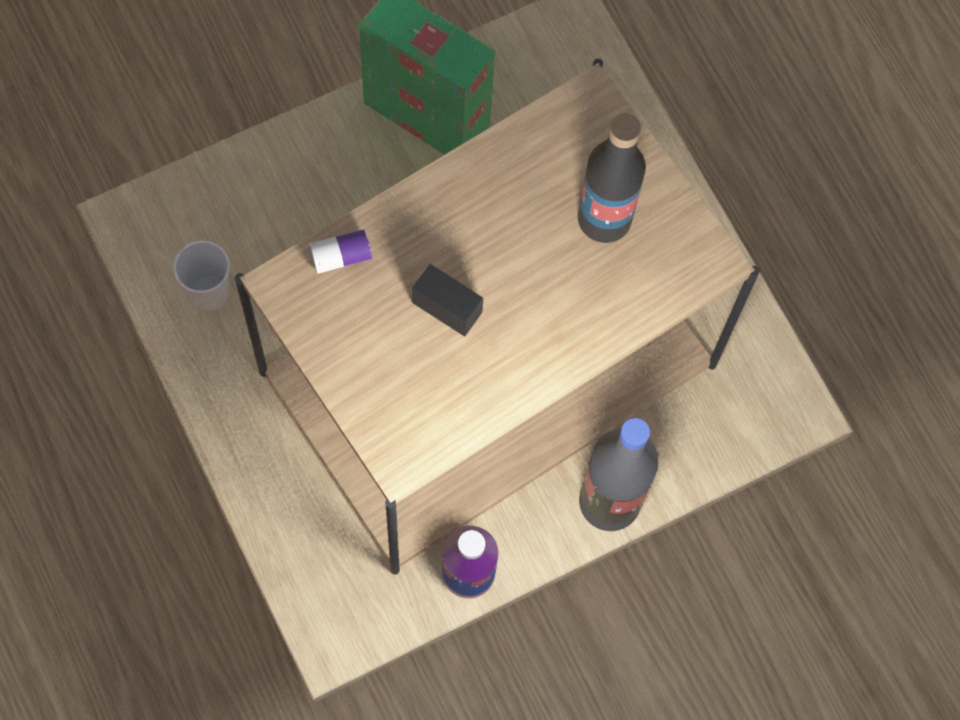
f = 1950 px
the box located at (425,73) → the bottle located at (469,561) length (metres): 0.58
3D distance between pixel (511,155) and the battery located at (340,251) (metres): 0.23
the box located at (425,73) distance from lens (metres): 2.33
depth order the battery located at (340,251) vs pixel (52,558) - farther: pixel (52,558)
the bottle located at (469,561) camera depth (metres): 2.21
